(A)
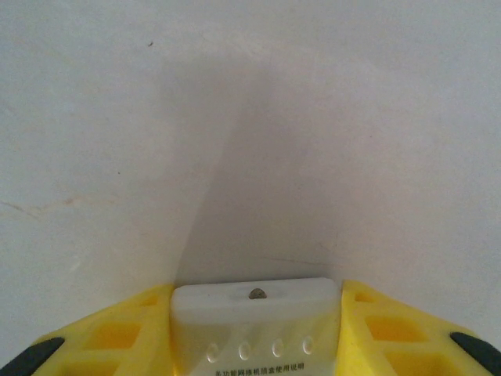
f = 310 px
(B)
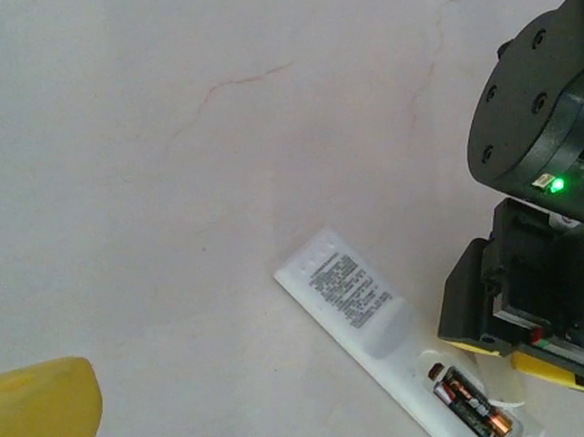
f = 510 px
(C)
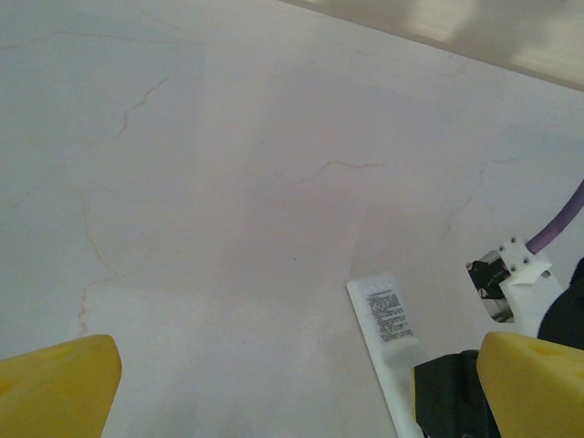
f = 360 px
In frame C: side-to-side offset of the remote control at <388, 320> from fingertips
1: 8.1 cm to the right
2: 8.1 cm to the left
1

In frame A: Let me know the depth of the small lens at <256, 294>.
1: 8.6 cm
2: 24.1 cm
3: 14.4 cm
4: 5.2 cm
1

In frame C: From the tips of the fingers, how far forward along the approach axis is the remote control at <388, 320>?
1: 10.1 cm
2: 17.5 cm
2

